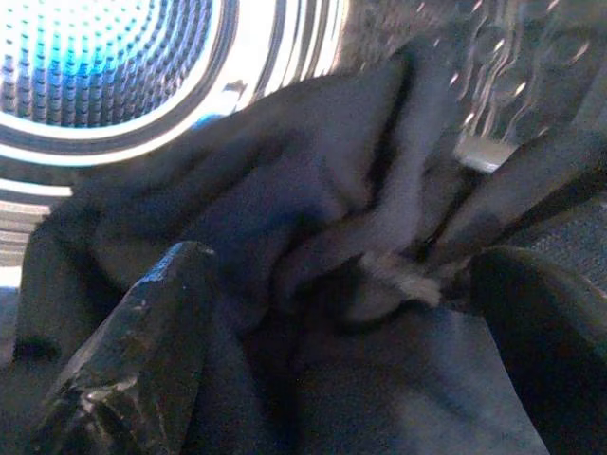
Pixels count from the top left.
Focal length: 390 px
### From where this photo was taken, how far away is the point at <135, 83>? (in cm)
43.5

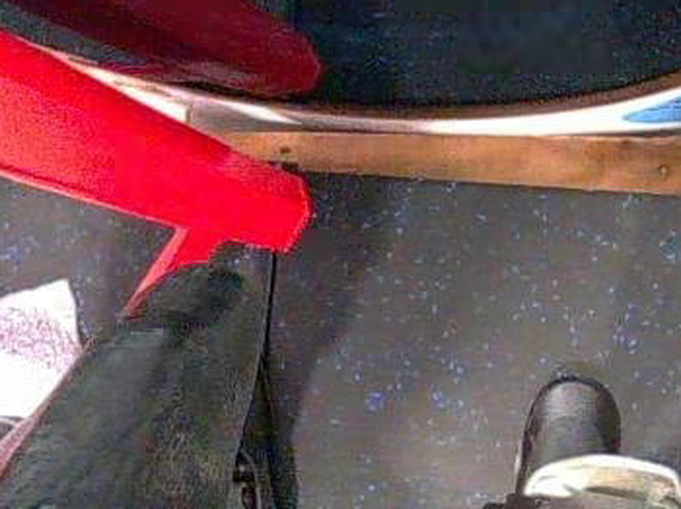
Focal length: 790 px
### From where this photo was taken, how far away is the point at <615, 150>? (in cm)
68.0

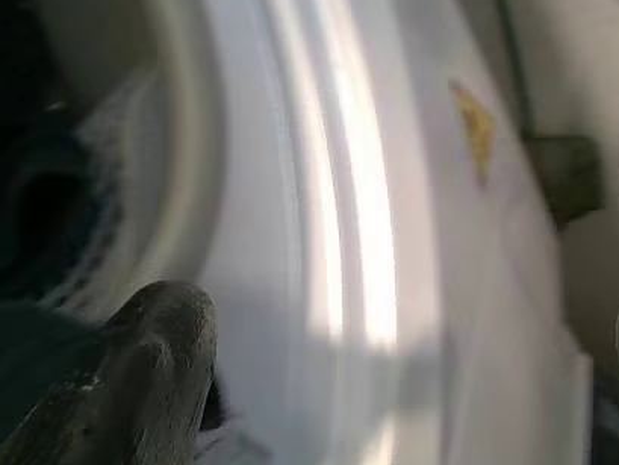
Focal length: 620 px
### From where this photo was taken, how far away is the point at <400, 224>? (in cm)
21.9

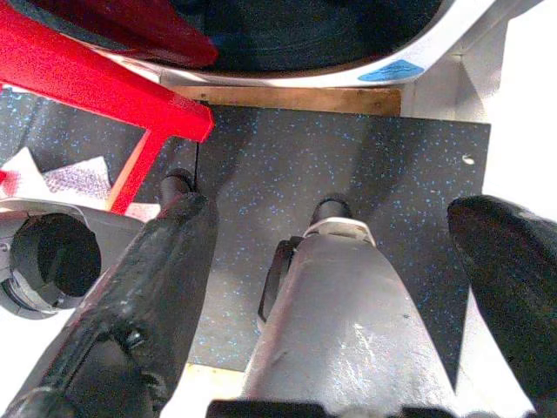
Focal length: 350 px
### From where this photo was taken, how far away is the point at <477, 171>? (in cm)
58.3

